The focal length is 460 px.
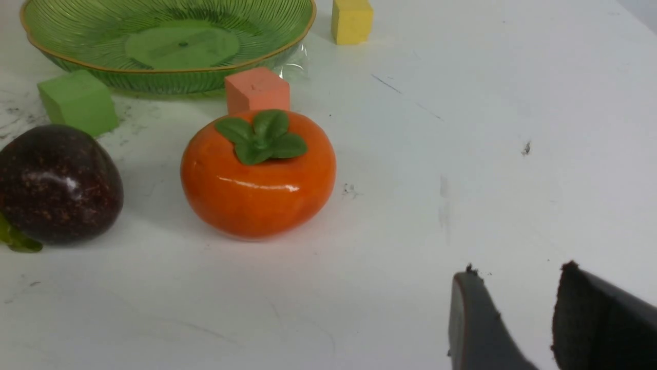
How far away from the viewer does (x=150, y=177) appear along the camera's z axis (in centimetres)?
31.3

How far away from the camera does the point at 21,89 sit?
0.376m

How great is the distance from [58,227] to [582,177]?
0.344 meters

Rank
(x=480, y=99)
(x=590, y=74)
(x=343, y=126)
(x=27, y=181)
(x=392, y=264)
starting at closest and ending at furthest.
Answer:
(x=27, y=181) < (x=392, y=264) < (x=343, y=126) < (x=480, y=99) < (x=590, y=74)

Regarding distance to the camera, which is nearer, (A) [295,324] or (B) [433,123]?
(A) [295,324]

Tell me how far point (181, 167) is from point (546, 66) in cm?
38.3

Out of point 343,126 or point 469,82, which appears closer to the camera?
point 343,126

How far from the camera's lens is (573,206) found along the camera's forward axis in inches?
12.74

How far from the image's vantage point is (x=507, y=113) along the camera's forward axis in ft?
1.321

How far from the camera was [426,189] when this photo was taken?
12.81 inches

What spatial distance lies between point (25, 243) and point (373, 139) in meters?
0.237

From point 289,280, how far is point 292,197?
0.049 meters

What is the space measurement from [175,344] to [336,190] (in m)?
0.141

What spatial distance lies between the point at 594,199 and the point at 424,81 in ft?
0.590

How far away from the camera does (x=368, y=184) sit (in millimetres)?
324

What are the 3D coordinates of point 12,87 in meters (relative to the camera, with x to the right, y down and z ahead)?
(-0.263, -0.086, 0.376)

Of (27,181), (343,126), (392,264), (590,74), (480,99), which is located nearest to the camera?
(27,181)

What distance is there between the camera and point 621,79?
462 millimetres

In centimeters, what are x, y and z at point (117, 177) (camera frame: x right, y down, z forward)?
(-12.5, -0.9, 26.6)

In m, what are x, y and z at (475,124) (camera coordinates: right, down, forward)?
(0.114, -0.058, 0.389)

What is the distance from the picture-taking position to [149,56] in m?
0.425

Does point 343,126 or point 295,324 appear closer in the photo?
point 295,324

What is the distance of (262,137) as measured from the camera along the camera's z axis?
10.27 inches
